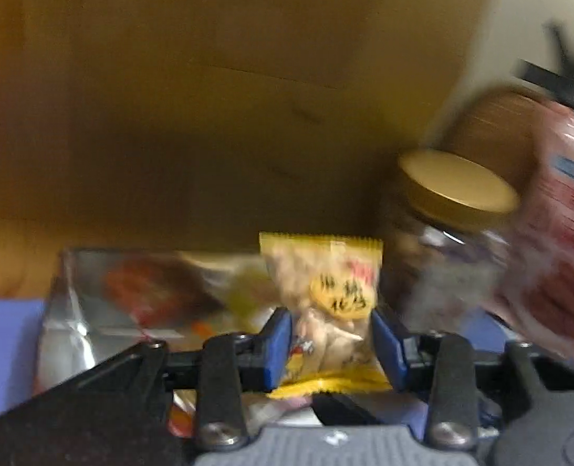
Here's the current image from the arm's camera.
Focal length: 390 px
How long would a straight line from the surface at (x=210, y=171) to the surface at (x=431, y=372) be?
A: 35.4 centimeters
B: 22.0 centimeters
B
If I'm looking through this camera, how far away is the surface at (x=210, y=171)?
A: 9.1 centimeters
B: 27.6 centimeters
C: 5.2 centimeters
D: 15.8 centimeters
B
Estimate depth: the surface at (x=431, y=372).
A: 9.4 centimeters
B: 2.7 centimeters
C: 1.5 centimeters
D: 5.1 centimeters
A
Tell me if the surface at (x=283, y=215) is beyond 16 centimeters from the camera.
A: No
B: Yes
B
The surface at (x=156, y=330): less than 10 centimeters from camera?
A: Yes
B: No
B
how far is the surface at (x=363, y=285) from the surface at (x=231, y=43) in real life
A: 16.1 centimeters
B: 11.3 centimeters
A
